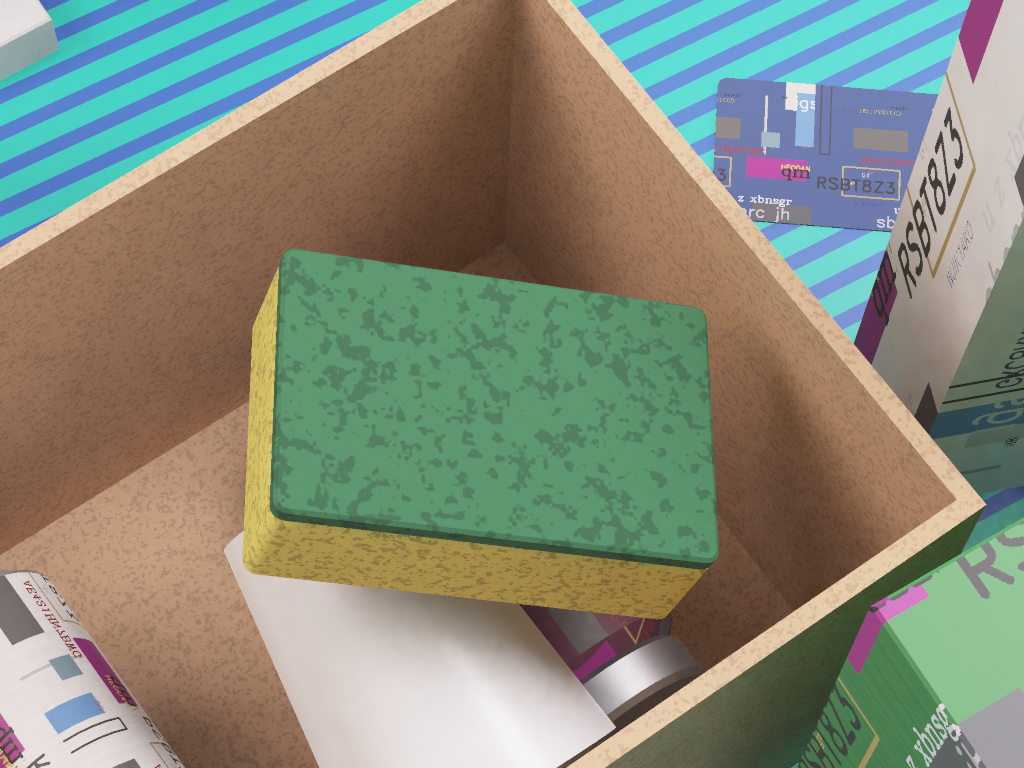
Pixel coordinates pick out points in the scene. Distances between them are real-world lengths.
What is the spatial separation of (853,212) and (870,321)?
0.064m

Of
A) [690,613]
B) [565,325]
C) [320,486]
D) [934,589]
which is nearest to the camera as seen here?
[934,589]

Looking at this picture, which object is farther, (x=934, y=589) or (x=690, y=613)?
(x=690, y=613)

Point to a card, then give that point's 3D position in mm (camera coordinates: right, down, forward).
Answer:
(818, 151), at (103, -78, 883)

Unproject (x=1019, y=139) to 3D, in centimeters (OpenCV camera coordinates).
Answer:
(12.4, -6.0, 64.0)

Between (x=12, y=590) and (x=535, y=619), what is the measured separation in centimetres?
14.8

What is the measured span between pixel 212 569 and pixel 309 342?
186 mm

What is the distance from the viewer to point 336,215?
768 millimetres

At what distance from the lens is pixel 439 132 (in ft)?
2.513

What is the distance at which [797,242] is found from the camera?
87.0 cm

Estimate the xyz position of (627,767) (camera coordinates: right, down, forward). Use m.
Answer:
(0.028, 0.094, 0.639)

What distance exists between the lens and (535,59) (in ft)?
2.430

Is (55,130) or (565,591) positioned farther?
(55,130)

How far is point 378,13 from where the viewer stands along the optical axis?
90.2 centimetres

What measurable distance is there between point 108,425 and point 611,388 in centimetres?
19.1

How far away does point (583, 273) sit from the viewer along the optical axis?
81.0 centimetres

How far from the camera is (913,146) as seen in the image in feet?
2.902

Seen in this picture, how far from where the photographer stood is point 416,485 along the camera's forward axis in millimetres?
638
